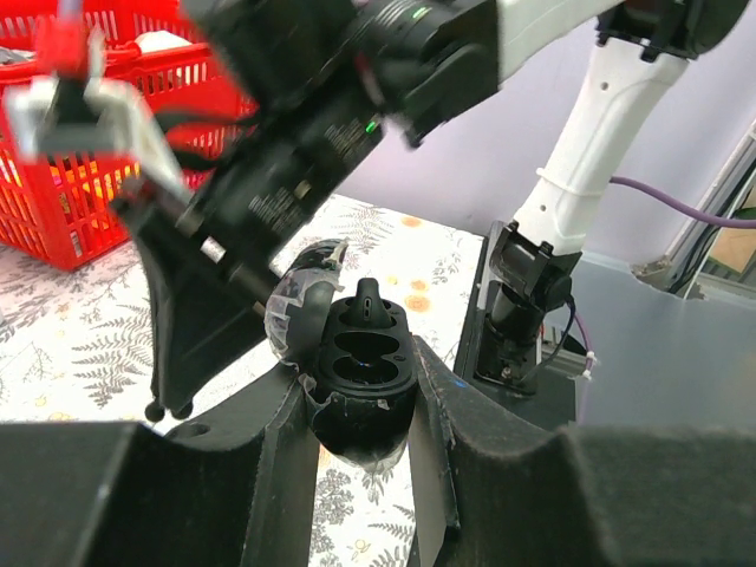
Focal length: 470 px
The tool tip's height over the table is 27.0 cm.
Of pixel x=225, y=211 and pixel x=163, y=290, pixel x=163, y=290 is lower.
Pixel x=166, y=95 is 18.1 cm above the table.
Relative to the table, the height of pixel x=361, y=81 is 31.1 cm.
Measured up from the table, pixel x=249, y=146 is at 27.6 cm.
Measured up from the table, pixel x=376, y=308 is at 29.2 cm.
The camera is 37.5 cm above the table.
